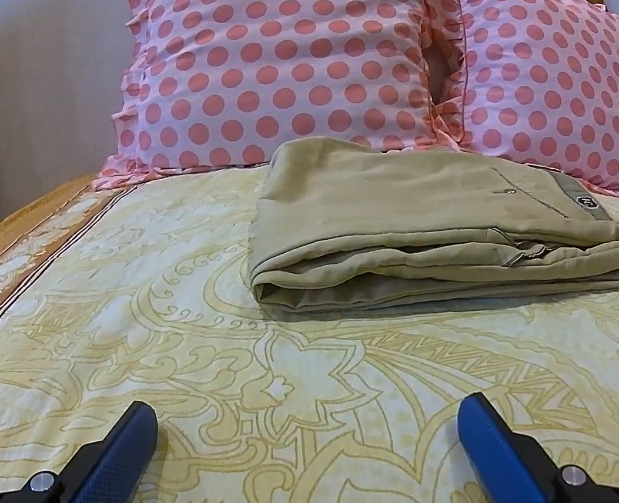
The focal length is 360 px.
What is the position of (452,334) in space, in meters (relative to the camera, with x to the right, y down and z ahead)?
(0.062, 0.034, 0.146)

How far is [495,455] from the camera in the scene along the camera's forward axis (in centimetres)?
7.5

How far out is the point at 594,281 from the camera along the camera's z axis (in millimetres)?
172

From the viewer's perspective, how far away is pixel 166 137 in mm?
437

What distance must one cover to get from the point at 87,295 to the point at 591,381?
26.1cm

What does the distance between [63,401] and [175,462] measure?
0.060 metres

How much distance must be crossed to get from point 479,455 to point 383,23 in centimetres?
50.0

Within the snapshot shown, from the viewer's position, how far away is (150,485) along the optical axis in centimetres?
8.4

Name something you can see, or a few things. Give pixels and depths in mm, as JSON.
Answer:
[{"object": "yellow patterned bedspread", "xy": [251, 446], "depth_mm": 100}]

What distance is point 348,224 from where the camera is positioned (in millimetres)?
175

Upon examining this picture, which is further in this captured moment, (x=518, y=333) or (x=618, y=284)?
(x=618, y=284)

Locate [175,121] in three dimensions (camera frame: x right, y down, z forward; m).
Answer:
(-0.171, -0.172, 0.428)

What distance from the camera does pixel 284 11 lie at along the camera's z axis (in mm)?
407

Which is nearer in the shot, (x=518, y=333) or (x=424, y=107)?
(x=518, y=333)

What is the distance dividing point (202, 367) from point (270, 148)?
13.88 inches

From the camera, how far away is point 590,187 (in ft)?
1.328

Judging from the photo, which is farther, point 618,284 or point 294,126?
point 294,126

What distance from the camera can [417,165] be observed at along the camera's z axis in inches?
12.48
